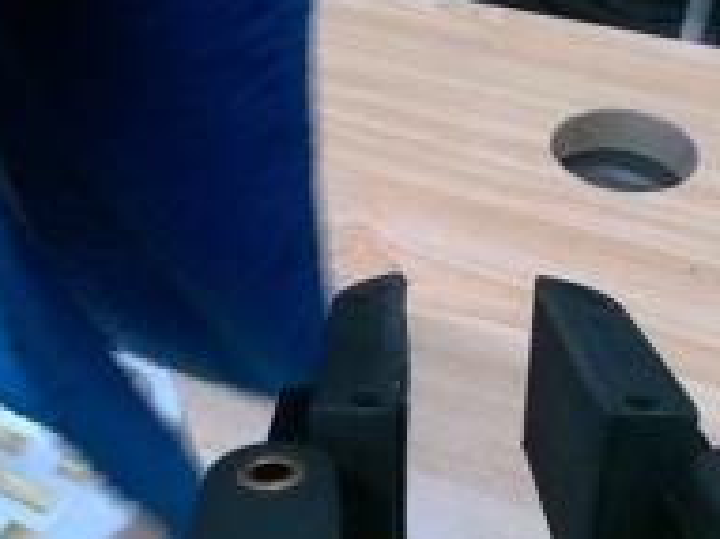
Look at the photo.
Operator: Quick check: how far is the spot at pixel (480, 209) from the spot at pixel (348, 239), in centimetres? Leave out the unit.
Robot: 4.4
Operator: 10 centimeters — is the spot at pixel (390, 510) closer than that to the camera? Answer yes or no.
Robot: yes
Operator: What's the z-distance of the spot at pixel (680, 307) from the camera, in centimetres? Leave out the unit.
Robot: 22.6
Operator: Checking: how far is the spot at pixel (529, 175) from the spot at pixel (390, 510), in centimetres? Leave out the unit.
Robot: 21.4
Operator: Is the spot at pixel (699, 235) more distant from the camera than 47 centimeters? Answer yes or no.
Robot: no
